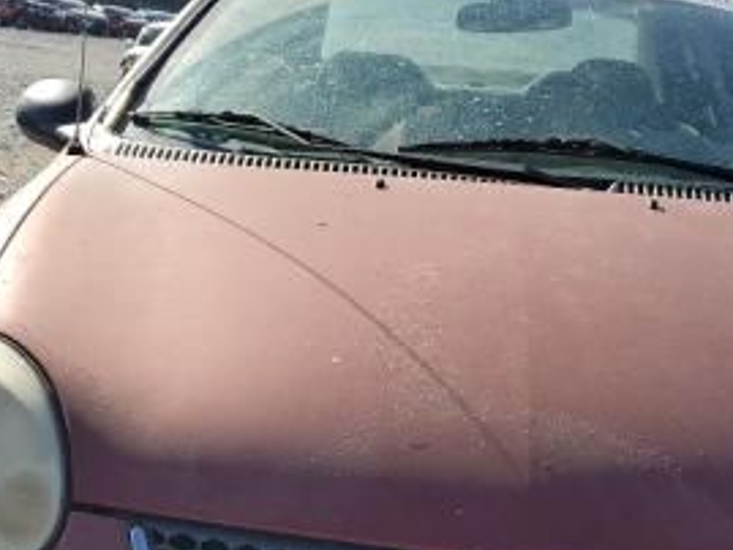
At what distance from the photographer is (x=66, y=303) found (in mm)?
2141

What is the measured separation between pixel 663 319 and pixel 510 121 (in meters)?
0.90

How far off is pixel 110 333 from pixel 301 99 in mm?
1065

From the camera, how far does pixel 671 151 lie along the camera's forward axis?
116 inches

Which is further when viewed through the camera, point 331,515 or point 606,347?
point 606,347

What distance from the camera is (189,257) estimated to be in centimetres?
231

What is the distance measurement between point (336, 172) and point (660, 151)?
27.0 inches

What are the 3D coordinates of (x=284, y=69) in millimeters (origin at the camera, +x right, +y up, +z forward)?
(-167, 422, 3130)

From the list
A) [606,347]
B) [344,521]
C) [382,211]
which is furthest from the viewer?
[382,211]

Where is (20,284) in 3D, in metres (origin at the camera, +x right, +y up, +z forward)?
(-0.50, -0.02, 2.19)

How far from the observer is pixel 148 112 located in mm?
3008

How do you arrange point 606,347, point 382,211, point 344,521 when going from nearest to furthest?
point 344,521, point 606,347, point 382,211

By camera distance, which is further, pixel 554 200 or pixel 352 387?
pixel 554 200

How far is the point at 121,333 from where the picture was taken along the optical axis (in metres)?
2.08

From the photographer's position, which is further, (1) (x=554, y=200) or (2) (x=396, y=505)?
(1) (x=554, y=200)

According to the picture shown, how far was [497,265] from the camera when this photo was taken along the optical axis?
2.32 m

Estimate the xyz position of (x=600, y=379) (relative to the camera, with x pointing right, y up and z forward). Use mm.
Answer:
(323, -144, 2020)

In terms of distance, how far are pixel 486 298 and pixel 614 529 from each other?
0.52 m

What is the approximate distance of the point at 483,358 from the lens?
2.05 metres

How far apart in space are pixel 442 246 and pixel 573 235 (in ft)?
0.81

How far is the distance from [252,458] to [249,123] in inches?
47.0

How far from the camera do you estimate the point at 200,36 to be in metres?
3.29

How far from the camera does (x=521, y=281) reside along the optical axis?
2269 mm
